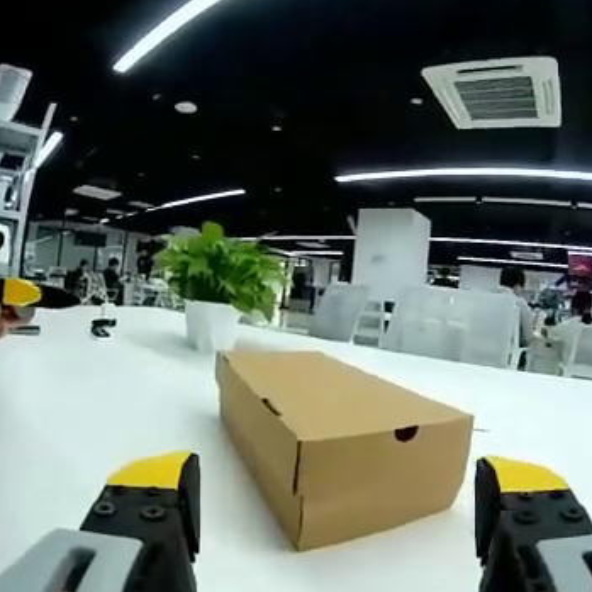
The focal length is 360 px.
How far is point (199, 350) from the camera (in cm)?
90.3
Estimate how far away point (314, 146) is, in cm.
375.6
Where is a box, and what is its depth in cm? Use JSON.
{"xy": [351, 455], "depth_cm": 21.7}
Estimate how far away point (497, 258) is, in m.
4.77
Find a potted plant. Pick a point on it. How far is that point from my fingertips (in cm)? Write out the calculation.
Where the fingertips would meet: at (353, 447), depth: about 12.8 cm
Potted plant: at (223, 277), depth: about 85.5 cm
Ahead = object depth - fingertip depth = 85.5 - 12.8 = 72.7 cm
Right of the fingertips: about -25.8 cm
Down from the fingertips: about -11.5 cm
Distance = sqrt(ahead^2 + right^2 + down^2) = sqrt(72.7^2 + (-25.8)^2 + (-11.5)^2) = 78.0 cm
